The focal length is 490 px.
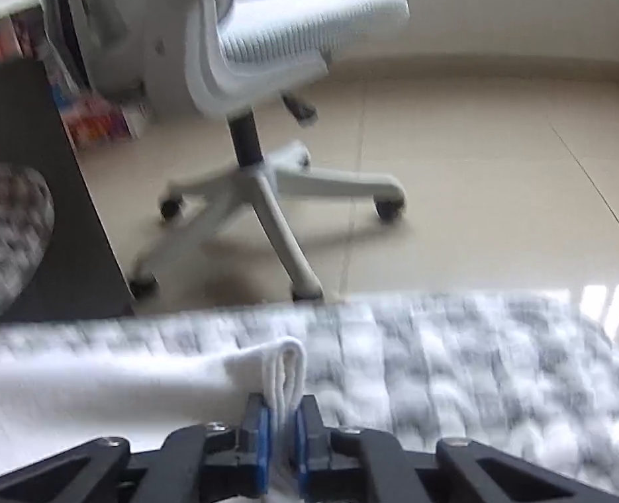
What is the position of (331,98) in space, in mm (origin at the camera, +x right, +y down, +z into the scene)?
(85, -568, 1765)

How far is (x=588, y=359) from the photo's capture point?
0.191 metres

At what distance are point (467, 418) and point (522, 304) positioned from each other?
85 millimetres

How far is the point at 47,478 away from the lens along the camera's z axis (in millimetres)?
68

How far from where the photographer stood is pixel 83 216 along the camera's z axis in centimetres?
70.5

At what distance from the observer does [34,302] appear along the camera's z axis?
57.1cm

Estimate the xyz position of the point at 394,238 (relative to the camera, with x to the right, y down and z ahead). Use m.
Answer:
(0.170, -0.027, 0.982)

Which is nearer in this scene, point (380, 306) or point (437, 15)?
point (380, 306)

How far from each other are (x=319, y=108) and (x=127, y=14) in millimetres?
1153

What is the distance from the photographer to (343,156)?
4.359 ft

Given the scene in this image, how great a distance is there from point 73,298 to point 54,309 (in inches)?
2.05

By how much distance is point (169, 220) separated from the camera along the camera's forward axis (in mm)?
1174

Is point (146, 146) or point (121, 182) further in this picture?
point (146, 146)

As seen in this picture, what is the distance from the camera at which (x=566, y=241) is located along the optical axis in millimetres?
896

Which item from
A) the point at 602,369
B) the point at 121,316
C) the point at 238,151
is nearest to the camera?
the point at 602,369

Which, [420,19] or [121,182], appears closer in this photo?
[121,182]

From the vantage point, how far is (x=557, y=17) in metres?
1.606

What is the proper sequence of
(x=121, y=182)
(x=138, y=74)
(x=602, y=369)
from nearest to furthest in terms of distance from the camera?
(x=602, y=369) < (x=138, y=74) < (x=121, y=182)

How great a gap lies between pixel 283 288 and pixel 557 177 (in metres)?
0.748

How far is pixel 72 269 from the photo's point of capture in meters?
0.667

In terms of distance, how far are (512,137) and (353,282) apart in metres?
0.777

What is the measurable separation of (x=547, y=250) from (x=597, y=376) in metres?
0.782

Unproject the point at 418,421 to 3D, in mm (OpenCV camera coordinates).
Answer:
(40, 61, 169)
